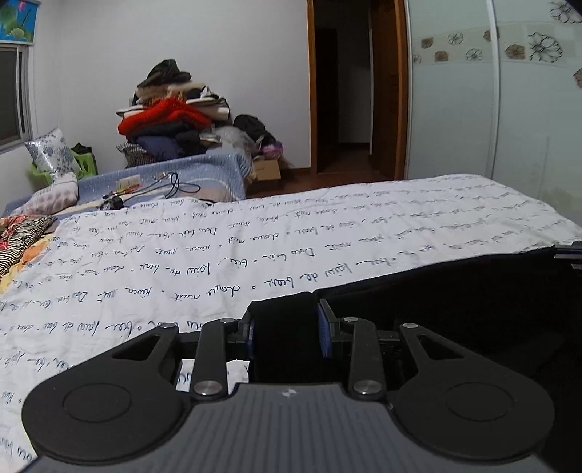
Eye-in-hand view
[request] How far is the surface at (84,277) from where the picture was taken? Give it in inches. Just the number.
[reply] 14.2
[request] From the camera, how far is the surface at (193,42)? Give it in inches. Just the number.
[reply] 76.9
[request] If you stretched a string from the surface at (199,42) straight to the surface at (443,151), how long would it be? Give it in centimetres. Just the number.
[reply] 230.2
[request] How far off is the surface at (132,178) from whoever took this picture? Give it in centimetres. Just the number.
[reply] 100.9
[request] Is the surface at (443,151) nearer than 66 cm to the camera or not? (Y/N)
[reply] N
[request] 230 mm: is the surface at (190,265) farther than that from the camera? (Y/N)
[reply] Y
